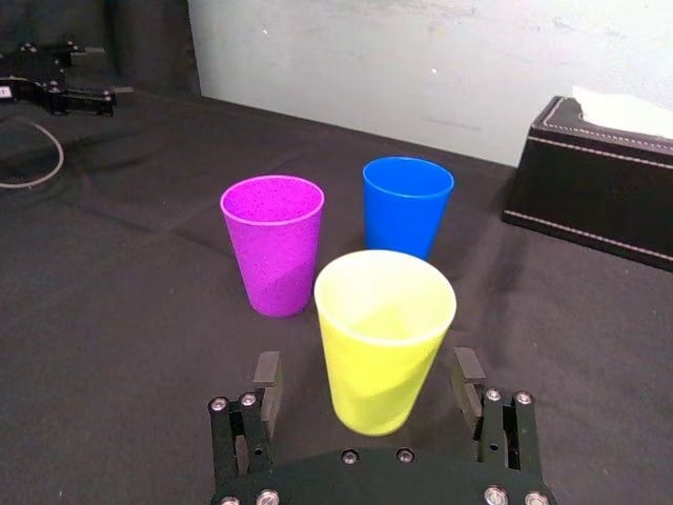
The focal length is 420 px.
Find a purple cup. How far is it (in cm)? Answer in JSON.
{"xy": [271, 213], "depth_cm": 29.2}
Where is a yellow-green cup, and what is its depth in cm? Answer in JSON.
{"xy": [386, 304], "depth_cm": 22.2}
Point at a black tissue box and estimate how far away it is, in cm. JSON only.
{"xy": [592, 186], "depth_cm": 34.5}
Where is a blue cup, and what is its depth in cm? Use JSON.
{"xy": [391, 228], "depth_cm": 28.2}
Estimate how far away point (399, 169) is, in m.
0.318
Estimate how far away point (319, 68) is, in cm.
88.3
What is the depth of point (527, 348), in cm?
27.2
